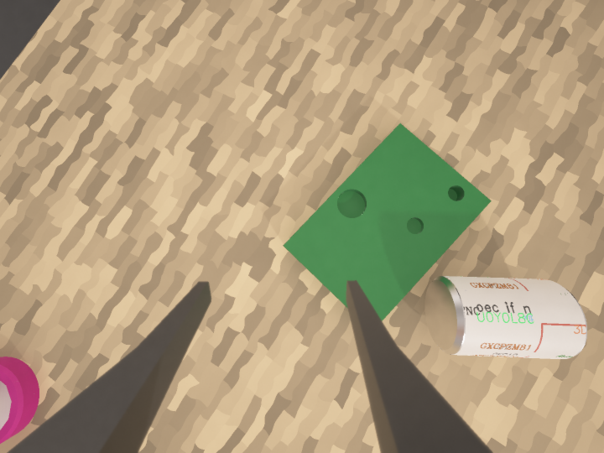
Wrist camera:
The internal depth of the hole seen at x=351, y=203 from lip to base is 1.0 centimetres.
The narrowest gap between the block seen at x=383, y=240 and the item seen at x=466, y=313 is 1.0 centimetres.
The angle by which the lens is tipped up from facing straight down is 6°.
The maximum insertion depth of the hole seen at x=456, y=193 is 1.5 centimetres.
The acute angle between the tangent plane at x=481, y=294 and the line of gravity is 51°.
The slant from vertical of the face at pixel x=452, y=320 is 0°.
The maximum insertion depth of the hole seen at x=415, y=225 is 0.7 centimetres.
